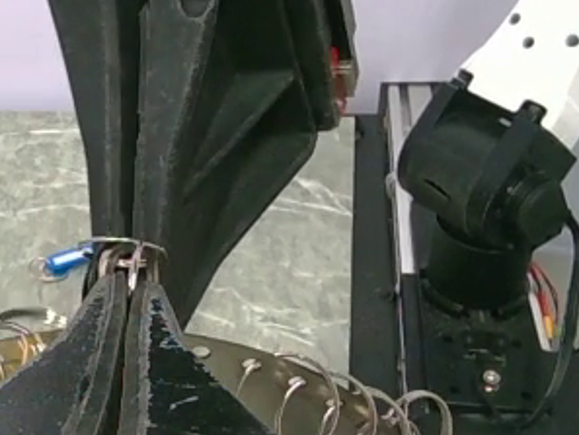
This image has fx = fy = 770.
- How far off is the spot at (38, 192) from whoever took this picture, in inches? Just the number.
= 25.2
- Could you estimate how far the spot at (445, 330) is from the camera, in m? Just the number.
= 0.506
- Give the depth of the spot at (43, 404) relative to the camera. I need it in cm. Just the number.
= 8.3
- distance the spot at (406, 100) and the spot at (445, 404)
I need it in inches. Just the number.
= 14.4
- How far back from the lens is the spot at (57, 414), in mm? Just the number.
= 81
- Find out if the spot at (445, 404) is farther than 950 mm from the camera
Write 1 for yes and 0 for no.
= 0
